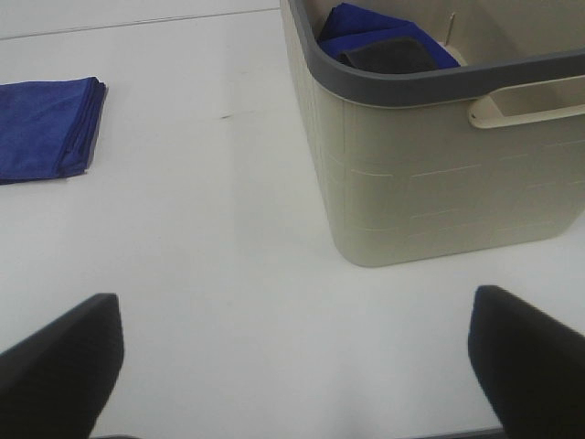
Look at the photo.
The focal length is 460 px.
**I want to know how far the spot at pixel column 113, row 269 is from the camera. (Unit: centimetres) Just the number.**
42.3

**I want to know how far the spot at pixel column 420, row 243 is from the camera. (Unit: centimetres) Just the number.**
38.3

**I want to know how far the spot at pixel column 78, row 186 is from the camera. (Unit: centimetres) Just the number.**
49.0

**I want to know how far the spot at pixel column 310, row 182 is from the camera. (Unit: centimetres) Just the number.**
47.7

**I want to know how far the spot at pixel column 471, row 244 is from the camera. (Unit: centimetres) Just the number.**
40.0

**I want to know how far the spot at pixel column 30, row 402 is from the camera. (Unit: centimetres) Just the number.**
8.0

